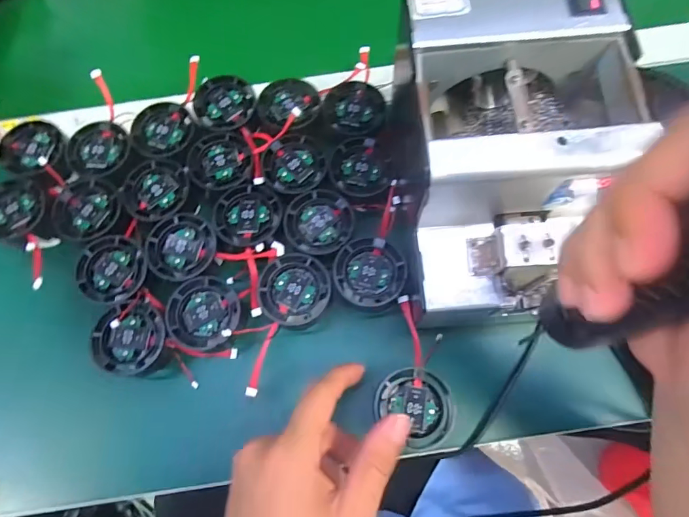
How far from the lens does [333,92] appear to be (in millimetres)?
368

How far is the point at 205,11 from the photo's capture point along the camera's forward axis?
6.357 feet

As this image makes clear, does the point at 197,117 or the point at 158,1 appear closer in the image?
the point at 197,117

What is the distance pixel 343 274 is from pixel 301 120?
0.443ft

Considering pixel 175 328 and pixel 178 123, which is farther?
pixel 178 123

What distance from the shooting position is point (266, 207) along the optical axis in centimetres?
34.5

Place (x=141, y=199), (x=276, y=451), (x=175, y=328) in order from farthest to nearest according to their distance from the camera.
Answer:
(x=141, y=199)
(x=175, y=328)
(x=276, y=451)

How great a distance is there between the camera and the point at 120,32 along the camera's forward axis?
1.82 metres

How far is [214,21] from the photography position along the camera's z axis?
1.96 meters

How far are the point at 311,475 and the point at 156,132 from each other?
29.2cm

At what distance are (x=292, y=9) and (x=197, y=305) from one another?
6.671 feet

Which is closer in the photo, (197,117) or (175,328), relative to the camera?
(175,328)

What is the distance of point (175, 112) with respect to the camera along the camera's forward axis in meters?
0.37

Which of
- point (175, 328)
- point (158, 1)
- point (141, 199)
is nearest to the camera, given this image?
point (175, 328)

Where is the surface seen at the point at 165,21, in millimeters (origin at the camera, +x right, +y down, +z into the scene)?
(-775, -1022, 1892)

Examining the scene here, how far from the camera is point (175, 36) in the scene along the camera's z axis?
1929 mm

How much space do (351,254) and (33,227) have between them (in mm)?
244

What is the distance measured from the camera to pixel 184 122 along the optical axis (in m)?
0.37

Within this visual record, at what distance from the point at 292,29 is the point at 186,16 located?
0.47 m

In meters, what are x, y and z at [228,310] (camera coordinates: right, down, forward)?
(-0.084, 0.038, 0.318)

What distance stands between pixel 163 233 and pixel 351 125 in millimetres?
172

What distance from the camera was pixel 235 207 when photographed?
1.125 ft

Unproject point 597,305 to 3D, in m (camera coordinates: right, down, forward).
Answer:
(0.085, 0.016, 0.148)
